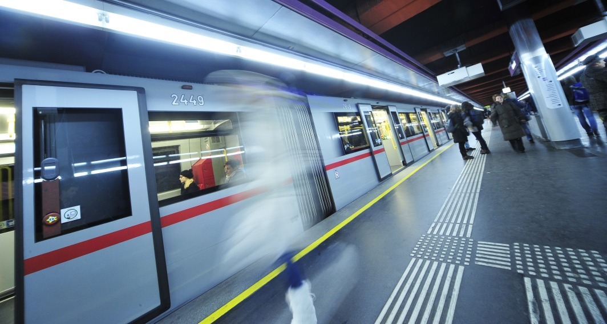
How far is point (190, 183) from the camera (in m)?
2.25
